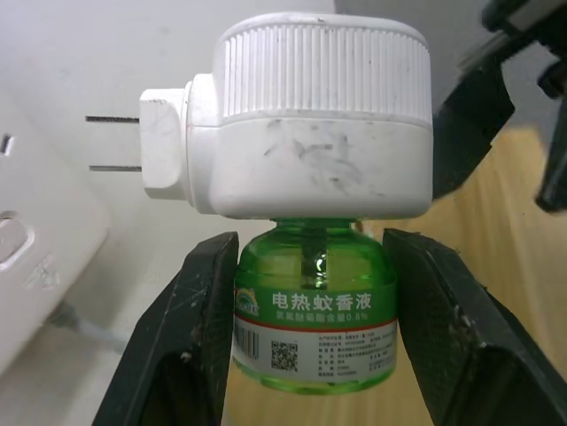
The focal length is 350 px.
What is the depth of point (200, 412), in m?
0.062
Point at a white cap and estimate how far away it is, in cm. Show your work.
Pixel: (307, 122)
Edges: (140, 115), (431, 115)
Size in the image = 431 - 140 = 291 px
Physical size ≈ 6.1 cm
Distance from the camera = focal length · physical size / size in the image = 350 · 6.1 / 291 = 7.3 cm
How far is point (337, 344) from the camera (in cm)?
7.1
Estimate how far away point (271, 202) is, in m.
0.069
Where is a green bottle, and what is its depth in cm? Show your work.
Pixel: (315, 281)
Edges: (235, 304), (395, 308)
Size in the image = √((395 - 235)² + (308 - 304)²) = 160 px
Physical size ≈ 3.6 cm
Distance from the camera = focal length · physical size / size in the image = 350 · 3.6 / 160 = 7.9 cm
